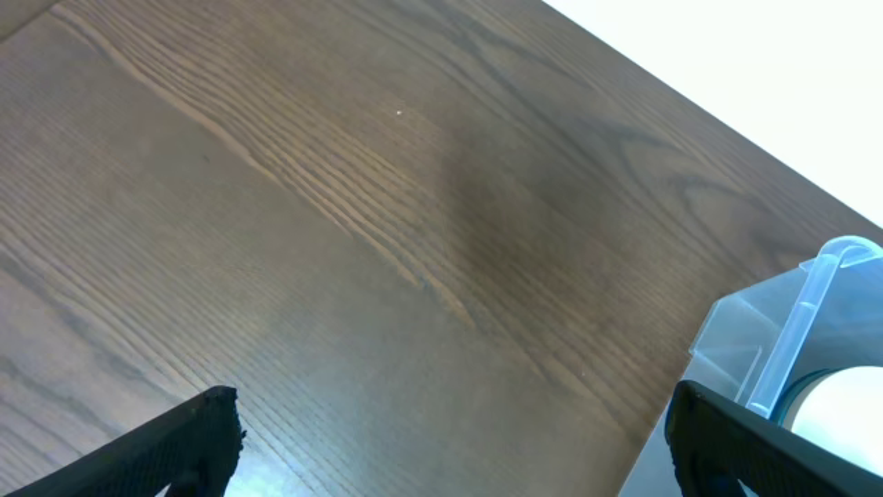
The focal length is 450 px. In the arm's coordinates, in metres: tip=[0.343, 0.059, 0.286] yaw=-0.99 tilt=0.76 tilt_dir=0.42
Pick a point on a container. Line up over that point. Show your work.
Container: at (795, 326)
Where the gripper would land: (389, 390)
Offset right in the picture ≈ 0.257 m
Offset up in the picture ≈ 0.043 m
Picture right, in the arm's axes = (cos(yaw), sin(yaw)) = (cos(-0.99), sin(-0.99)) = (0.549, -0.836)
Picture up, in the arm's axes = (-sin(yaw), cos(yaw)) = (0.836, 0.549)
Move = offset right × picture right + offset up × picture up = 0.257 × (0.549, -0.836) + 0.043 × (0.836, 0.549) = (0.177, -0.191) m
New position = tip + move = (0.343, 0.059) + (0.177, -0.191) = (0.520, -0.132) m
Length of the move = √(0.177² + (-0.191)²) = 0.260 m
Lined up before the move (within 0.02 m)? 0.260 ≥ 0.02, so no
